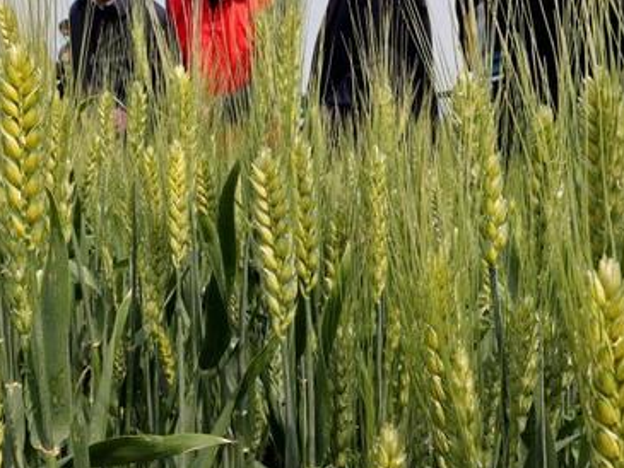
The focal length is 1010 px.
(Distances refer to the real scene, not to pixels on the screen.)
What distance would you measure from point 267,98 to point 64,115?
1.00ft

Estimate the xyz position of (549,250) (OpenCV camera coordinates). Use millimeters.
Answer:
(246, 17, 1040)

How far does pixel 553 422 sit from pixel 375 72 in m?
0.61

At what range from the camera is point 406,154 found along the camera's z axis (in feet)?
4.29

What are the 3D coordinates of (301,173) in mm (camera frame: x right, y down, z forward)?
(-13, -76, 1274)

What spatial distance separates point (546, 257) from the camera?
3.53 ft

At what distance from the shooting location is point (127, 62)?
2.43 meters

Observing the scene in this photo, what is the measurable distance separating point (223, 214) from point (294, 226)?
0.22 m

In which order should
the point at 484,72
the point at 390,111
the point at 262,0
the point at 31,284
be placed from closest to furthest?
the point at 31,284
the point at 484,72
the point at 390,111
the point at 262,0

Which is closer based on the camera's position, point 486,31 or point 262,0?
point 486,31

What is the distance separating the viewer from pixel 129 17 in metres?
2.03

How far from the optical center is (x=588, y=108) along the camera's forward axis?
1.05 m

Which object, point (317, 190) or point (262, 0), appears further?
point (262, 0)

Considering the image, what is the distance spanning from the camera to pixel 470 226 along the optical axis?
3.49 feet

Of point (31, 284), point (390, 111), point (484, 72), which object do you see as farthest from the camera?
point (390, 111)

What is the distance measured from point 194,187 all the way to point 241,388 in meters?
0.32

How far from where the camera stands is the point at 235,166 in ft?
4.86

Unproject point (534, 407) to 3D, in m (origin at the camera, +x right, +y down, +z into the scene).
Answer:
(0.23, 0.18, 1.06)

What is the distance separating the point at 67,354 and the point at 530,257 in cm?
51

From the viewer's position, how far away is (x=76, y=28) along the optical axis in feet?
14.9

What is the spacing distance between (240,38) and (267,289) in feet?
8.27

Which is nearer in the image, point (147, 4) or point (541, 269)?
point (541, 269)

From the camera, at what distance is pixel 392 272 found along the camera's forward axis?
1206 millimetres
